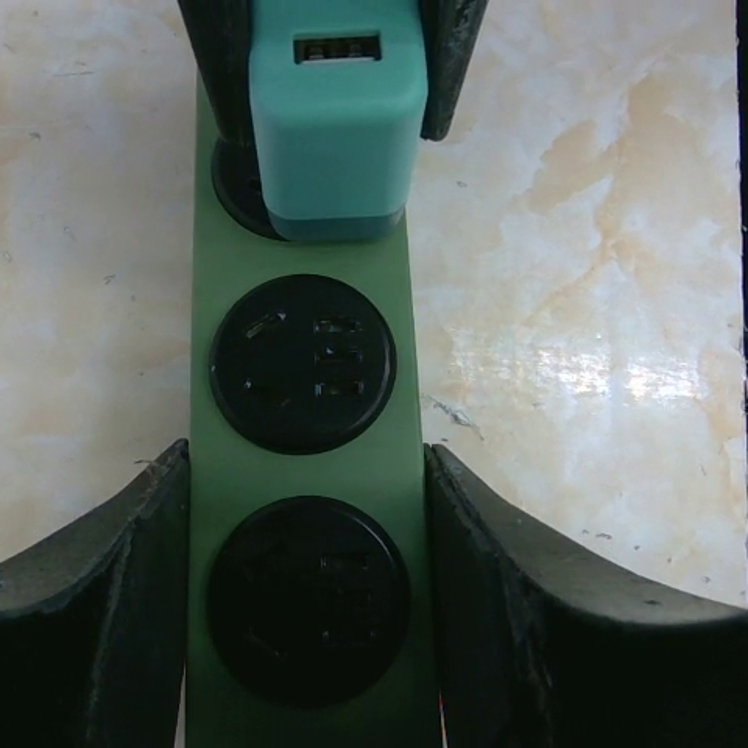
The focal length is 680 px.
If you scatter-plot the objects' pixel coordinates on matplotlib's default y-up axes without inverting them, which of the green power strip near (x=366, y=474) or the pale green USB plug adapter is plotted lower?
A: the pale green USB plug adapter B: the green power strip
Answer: A
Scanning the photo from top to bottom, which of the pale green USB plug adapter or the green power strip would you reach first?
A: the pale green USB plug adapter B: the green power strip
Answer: A
